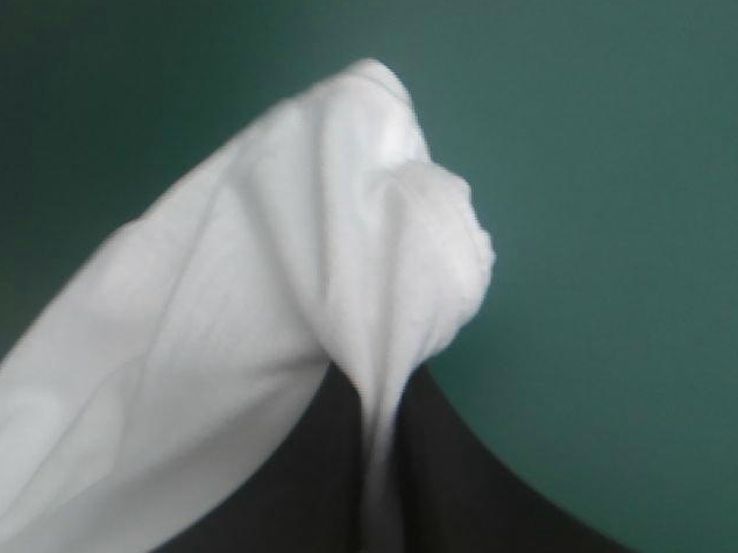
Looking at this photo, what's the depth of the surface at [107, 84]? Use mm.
237 mm from the camera.
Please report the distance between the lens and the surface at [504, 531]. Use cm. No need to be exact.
Estimated at 6 cm.
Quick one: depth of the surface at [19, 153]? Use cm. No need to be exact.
I'd say 24 cm.
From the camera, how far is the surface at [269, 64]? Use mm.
It's roughly 234 mm from the lens.
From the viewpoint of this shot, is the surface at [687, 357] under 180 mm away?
no
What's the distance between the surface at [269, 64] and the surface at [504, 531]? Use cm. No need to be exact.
21 cm or so.
